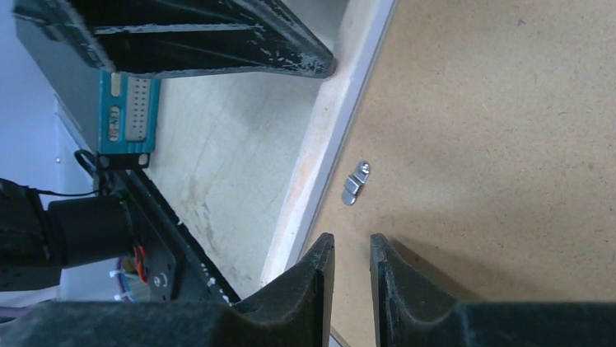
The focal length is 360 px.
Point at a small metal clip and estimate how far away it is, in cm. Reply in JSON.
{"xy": [355, 181], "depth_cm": 16.2}
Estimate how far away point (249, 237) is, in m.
0.24
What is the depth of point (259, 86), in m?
0.21
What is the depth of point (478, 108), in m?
0.12
